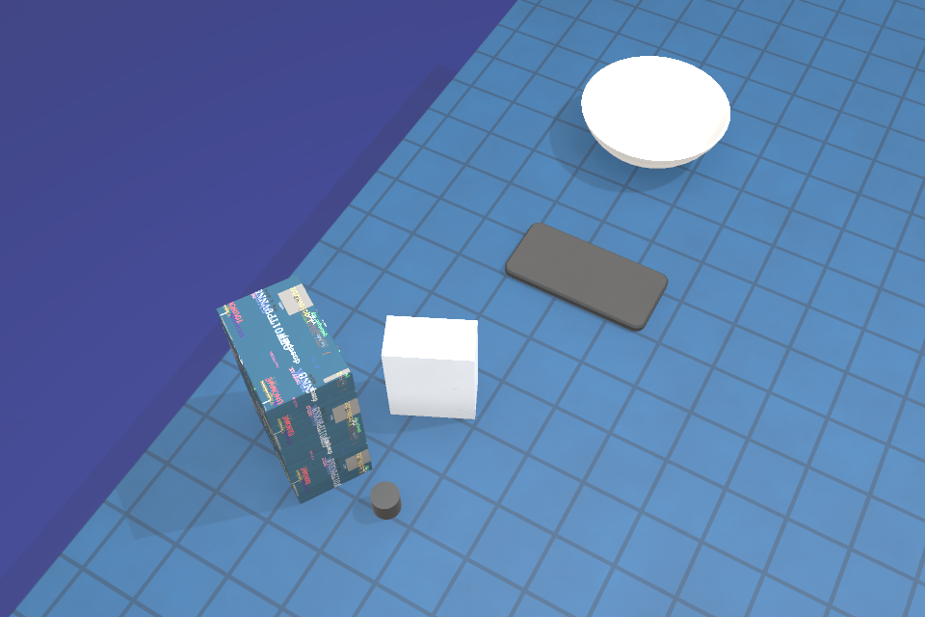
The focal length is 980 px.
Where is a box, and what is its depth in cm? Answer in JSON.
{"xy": [298, 387], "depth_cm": 67.3}
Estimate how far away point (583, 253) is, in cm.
92.2
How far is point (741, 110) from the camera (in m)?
1.036
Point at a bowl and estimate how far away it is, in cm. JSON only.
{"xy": [655, 111], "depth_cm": 103.1}
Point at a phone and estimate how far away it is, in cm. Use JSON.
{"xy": [587, 276], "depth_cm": 90.7}
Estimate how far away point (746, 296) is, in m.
0.901
